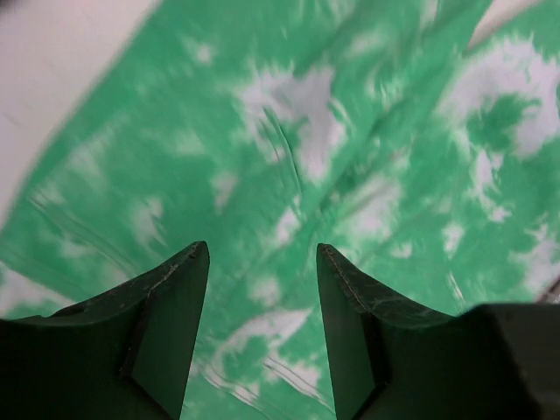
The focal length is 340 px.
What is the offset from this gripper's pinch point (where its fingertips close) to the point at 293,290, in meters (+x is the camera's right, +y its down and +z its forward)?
(0.022, 0.047, 0.134)

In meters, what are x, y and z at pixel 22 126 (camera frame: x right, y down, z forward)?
(-0.172, -0.060, 0.233)

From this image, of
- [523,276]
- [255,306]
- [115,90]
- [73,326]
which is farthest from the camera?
[523,276]

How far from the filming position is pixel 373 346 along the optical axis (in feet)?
0.217

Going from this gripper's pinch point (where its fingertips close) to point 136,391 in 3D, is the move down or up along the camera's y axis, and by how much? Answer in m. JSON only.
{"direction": "down", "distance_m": 0.024}

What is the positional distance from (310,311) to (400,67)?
0.211 m

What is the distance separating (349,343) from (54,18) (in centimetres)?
26.8

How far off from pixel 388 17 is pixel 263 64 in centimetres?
10.4

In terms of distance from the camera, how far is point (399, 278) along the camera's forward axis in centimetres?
30.2

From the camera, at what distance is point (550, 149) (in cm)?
30.3

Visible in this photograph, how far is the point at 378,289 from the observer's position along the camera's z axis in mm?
93

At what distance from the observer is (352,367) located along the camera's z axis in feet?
0.278

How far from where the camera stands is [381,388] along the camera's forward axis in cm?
6.5

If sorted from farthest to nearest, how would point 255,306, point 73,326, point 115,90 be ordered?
point 255,306, point 115,90, point 73,326

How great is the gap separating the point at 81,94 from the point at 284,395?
0.286 m

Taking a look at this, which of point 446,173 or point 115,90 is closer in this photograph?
point 115,90

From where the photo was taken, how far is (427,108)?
10.97 inches

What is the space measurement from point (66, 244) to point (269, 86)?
19.0 cm

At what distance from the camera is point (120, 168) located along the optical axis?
248mm

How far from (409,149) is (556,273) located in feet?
0.667

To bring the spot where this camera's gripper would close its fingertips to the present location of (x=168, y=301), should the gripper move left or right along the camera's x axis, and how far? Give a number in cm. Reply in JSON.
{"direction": "left", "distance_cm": 2.5}

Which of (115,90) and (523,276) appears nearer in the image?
(115,90)

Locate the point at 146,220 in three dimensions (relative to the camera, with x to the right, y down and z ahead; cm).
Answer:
(-9.5, 0.5, 25.7)

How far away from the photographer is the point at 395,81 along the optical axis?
0.271 m

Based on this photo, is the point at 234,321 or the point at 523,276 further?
the point at 523,276

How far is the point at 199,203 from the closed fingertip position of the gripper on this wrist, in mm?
124

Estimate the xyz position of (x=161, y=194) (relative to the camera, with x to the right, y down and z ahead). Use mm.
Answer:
(-83, -14, 255)
